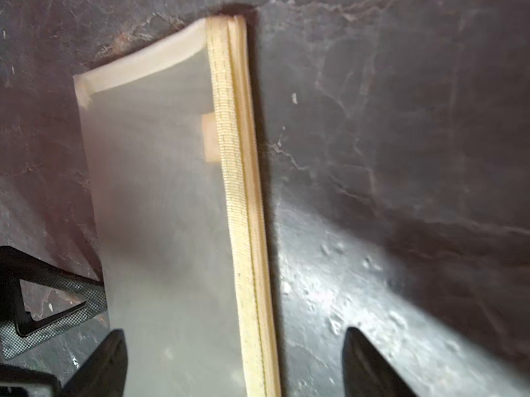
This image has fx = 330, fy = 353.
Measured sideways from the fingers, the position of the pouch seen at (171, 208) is 3 cm left.
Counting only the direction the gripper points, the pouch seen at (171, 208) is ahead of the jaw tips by 8 cm.
